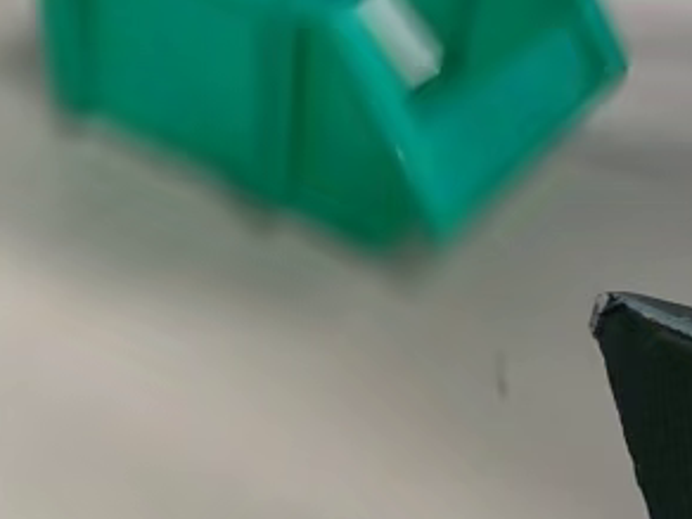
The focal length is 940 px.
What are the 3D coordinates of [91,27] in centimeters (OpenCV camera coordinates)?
(-8.4, -7.7, 30.3)

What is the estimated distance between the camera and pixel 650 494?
3.75 inches

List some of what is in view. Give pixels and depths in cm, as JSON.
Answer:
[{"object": "bin", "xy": [309, 79], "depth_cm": 25.0}]

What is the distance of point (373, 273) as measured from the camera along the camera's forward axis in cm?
26.8

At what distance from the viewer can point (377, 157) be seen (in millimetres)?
252

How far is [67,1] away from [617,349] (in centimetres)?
24.9

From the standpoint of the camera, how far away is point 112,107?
32.2 centimetres

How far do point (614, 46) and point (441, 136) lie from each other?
0.289ft

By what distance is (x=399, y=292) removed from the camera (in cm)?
26.1

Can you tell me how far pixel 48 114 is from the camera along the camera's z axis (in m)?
0.34

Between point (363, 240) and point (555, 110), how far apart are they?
7.3 cm

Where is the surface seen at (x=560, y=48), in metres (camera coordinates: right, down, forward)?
(0.064, -0.065, 0.304)

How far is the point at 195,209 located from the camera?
0.945ft

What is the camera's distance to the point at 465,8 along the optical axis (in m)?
0.33
